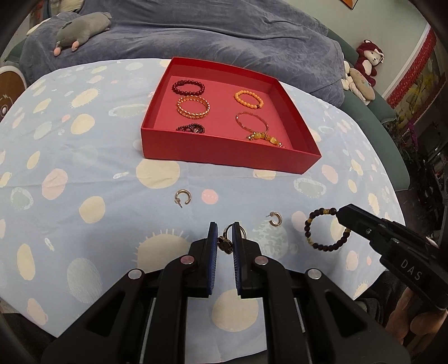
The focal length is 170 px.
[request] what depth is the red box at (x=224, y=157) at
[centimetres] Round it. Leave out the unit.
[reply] 21
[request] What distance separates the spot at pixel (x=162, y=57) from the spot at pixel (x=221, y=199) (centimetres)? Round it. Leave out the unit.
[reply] 81
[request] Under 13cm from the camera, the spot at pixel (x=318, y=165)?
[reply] no
